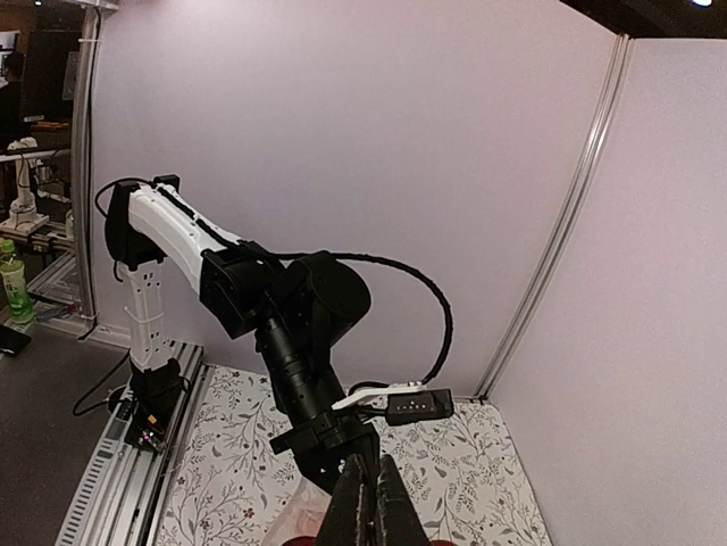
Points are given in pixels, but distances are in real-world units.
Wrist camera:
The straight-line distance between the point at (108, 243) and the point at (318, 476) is 41.0cm.
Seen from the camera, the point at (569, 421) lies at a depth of 65.5cm.
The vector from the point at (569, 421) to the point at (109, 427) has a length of 88.7cm.
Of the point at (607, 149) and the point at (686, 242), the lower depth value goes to the point at (686, 242).
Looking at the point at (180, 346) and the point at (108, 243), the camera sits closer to the point at (108, 243).
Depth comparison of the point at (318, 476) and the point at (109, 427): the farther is the point at (109, 427).
